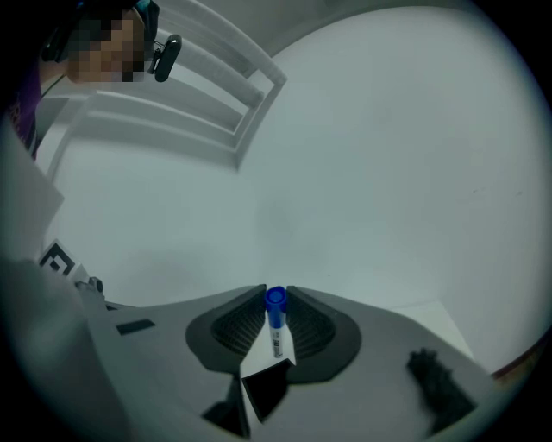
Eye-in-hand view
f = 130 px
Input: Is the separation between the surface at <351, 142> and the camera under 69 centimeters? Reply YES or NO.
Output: YES
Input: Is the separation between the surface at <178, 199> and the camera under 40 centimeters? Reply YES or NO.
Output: NO
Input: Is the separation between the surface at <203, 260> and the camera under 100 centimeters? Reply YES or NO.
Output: YES
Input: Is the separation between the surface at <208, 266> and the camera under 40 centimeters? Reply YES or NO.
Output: NO
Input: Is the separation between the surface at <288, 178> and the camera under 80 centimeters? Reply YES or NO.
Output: YES
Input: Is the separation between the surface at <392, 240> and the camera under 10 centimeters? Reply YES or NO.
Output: NO
